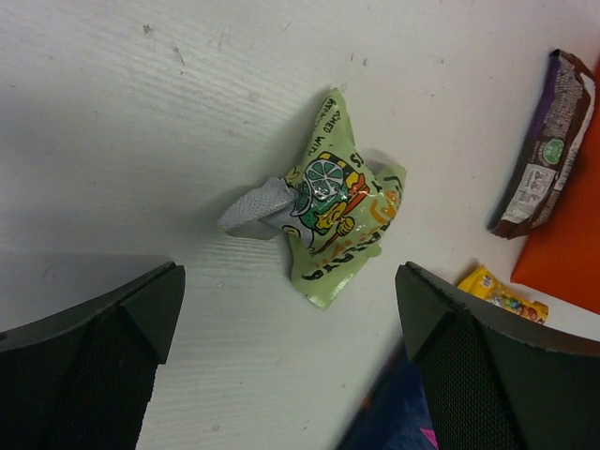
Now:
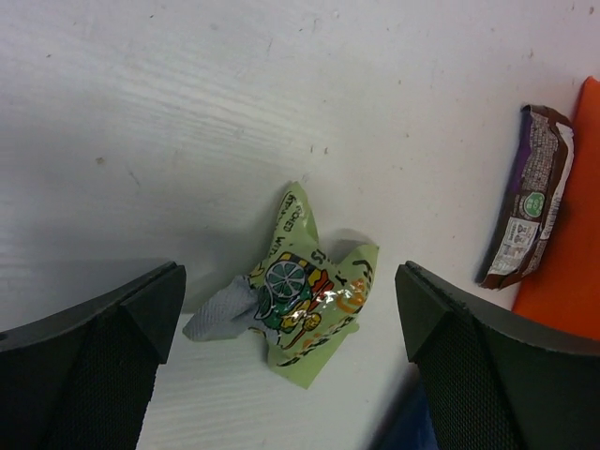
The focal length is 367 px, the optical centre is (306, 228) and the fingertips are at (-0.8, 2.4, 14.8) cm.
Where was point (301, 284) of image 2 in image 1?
[339, 184]
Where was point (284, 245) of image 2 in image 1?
[324, 145]
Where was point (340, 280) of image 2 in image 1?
[376, 187]
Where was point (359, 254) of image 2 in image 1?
[390, 171]
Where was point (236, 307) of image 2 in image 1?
[272, 205]
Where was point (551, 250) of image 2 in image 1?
[562, 203]
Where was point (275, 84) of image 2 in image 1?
out of view
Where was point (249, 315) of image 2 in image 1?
[285, 213]
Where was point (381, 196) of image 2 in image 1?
[412, 120]
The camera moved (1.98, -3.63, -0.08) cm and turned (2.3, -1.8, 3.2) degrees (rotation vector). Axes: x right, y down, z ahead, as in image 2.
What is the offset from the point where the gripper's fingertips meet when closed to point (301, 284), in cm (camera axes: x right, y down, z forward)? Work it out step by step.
Match in image 1: (339, 184)
Lens distortion: small
Corrected for the turn = (339, 184) rotated by (-2.3, 1.8, -3.2) degrees = (348, 197)
Shift in y = 197 - 284 = -87 px
Pixels from centre = 197 - 228 = -31 px
Depth = (focal length · move down - pixels from centre · move ahead) / shift = (367 · (-3.63) - (-31) · (-0.08)) / (-87) = (-1332.21 - 2.48) / (-87) = -1334.69 / (-87) = 15.3 cm
Right of the camera = (x - centre x) · depth / focal length = (301 - 306) · 15.3 / 367 = -0.2 cm
Down from the camera = (y - centre y) · depth / focal length = (284 - 228) · 15.3 / 367 = 2.3 cm
From the fingertips = (right, down, depth) - fingertips = (-0.2, 2.3, 15.3) - (-0.8, 2.4, 14.8) = (0.6, -0.1, 0.5) cm
Between the fingers? yes
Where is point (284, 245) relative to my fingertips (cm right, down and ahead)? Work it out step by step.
Match in image 1: (324, 145)
Lens distortion: small
Corrected for the turn = (324, 145) rotated by (-2.3, 1.8, -3.2) degrees = (331, 159)
Shift in y = 159 - 245 = -86 px
Pixels from centre = 159 - 228 = -69 px
Depth = (focal length · move down - pixels from centre · move ahead) / shift = (367 · (-3.63) - (-69) · (-0.08)) / (-86) = (-1332.21 - 5.52) / (-86) = -1337.73 / (-86) = 15.6 cm
Right of the camera = (x - centre x) · depth / focal length = (284 - 306) · 15.6 / 367 = -0.9 cm
Down from the camera = (y - centre y) · depth / focal length = (245 - 228) · 15.6 / 367 = 0.7 cm
From the fingertips = (right, down, depth) - fingertips = (-0.9, 0.7, 15.6) - (-0.8, 2.4, 14.8) = (-0.1, -1.7, 0.8) cm
Between the fingers? no
